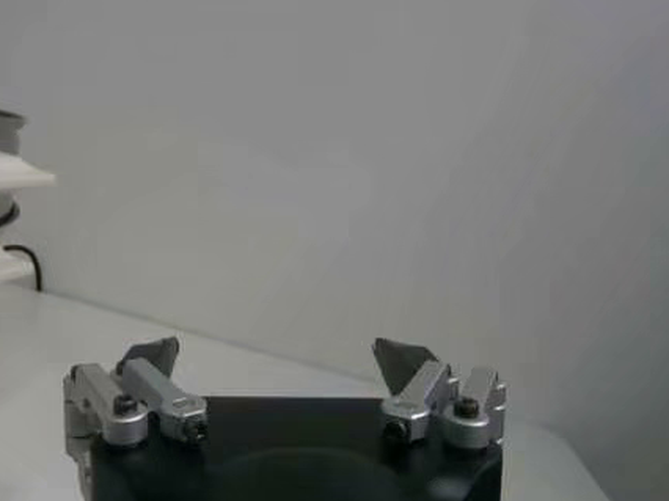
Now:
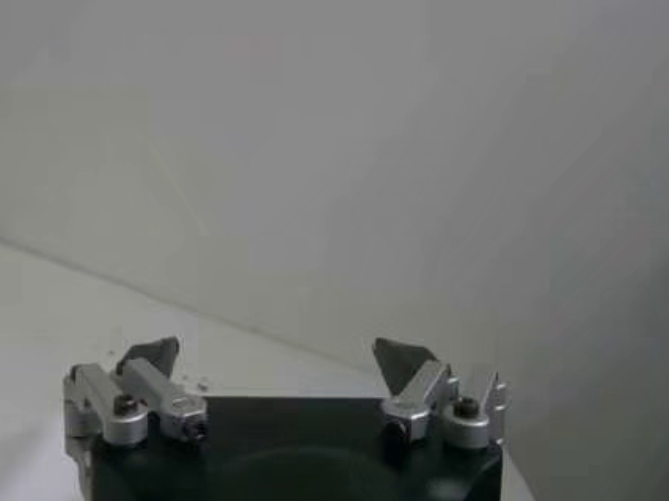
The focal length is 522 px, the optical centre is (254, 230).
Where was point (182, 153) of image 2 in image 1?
[234, 200]
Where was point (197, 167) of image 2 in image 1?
[249, 212]
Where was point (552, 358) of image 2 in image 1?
[624, 376]
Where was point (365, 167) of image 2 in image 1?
[414, 199]
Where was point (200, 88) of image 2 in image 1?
[246, 137]
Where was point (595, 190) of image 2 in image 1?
[652, 204]
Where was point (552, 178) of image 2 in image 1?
[605, 195]
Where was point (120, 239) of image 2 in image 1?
[179, 287]
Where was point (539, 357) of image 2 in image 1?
[610, 375]
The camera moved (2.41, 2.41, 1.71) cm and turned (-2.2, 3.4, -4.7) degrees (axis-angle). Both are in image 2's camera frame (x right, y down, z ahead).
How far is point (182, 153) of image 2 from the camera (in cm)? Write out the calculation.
In image 1: (234, 200)
Lens distortion: small
With the camera's turn undone = (234, 200) rotated by (2.2, -3.4, 4.7) degrees = (206, 177)
Parallax in x = 206 - 182 = 24 px
Pixels from centre = 206 - 254 = -48 px
Depth = (focal length * move right - pixels from centre * move ahead) / parallax = (522 * 2.41 - (-48) * 1.71) / 24 = (1258.02 - (-82.08)) / 24 = 1340.1 / 24 = 55.8 cm
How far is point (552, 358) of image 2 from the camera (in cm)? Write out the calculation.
In image 1: (624, 376)
Lens distortion: small
With the camera's turn undone = (624, 376) rotated by (2.2, -3.4, 4.7) degrees = (564, 377)
Parallax in y = 377 - 358 = 19 px
Pixels from centre = 377 - 230 = 147 px
Depth = (focal length * move down - pixels from centre * move ahead) / parallax = (522 * 2.41 - 147 * 1.71) / 19 = (1258.02 - 251.37) / 19 = 1006.65 / 19 = 53.0 cm
